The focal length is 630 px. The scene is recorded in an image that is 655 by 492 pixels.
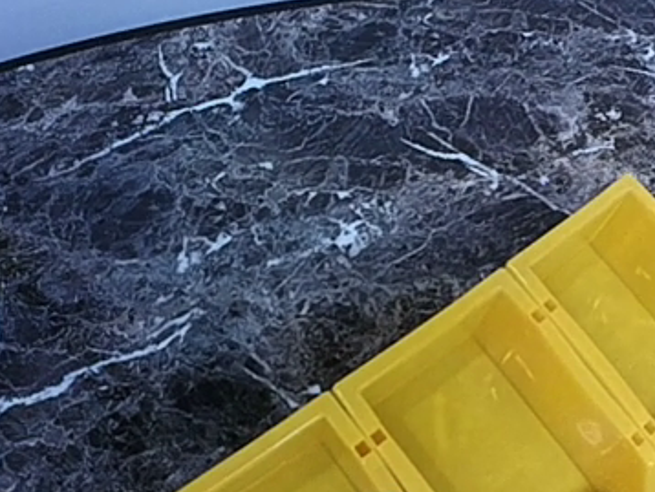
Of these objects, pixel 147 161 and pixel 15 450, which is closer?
pixel 15 450

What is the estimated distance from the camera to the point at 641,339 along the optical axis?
1.324 ft

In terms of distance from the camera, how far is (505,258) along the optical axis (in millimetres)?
434

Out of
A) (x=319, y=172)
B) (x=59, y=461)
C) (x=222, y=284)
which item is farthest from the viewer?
(x=319, y=172)

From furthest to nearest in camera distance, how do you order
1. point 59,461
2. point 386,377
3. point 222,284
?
point 222,284
point 59,461
point 386,377

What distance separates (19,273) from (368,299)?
0.839ft

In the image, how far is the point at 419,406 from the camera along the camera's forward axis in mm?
382

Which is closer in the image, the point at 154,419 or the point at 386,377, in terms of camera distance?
the point at 386,377

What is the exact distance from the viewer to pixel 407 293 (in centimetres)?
42.1

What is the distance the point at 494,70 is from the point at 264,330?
0.301 meters

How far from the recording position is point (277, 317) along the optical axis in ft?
1.352

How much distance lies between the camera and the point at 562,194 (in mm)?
460

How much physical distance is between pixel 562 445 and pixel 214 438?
220 millimetres

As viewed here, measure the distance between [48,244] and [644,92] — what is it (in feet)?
1.716

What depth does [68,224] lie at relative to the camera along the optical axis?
445mm

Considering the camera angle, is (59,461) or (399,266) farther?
(399,266)

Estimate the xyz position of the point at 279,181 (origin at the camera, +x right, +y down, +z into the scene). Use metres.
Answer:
(-0.036, -0.047, 0.461)

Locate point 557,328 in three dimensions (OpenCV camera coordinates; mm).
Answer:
(126, 44, 327)

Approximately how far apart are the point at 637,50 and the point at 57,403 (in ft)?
1.923

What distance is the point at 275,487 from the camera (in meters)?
0.356

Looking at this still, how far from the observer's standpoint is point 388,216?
1.472 ft

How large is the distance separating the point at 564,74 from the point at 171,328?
1.296 feet

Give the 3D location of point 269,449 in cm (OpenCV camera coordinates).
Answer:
(-2.8, 9.9, 29.4)
